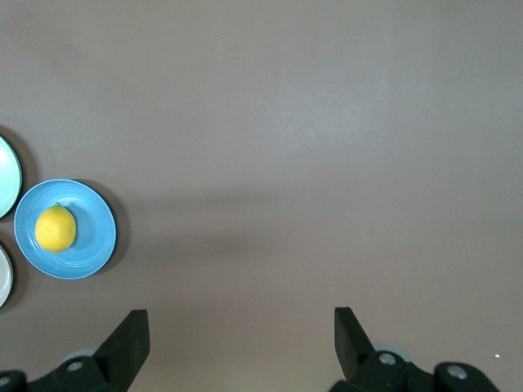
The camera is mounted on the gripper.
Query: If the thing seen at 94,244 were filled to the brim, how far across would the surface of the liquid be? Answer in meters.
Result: 0.184
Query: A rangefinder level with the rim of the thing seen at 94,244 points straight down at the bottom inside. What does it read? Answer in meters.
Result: 0.014
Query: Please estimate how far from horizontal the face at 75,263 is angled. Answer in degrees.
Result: 16
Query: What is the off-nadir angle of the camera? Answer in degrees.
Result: 9
